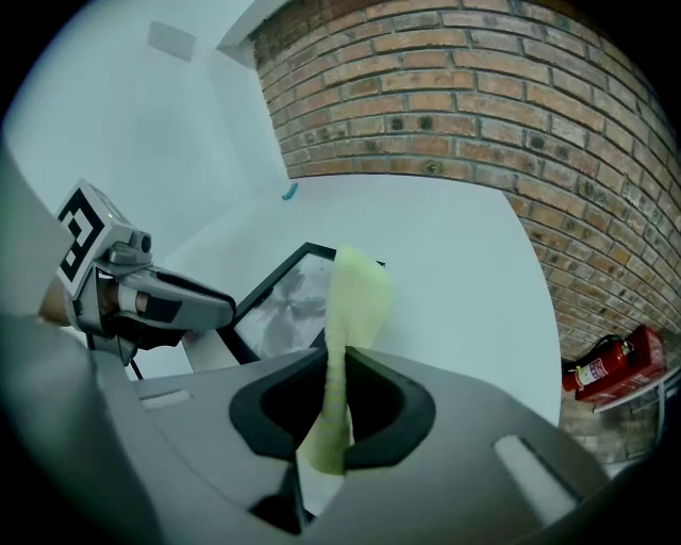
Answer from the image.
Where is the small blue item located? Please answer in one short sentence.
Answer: The small blue item is on the white table, near its far edge.
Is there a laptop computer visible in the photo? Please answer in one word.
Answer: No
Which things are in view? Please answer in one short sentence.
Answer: In view are a yellow cloth, a black-framed item, a white table, a small blue item, gripper devices, a fire extinguisher, a brick surface and a white wall.
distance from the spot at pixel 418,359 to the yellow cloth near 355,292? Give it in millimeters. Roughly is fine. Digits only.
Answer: 71
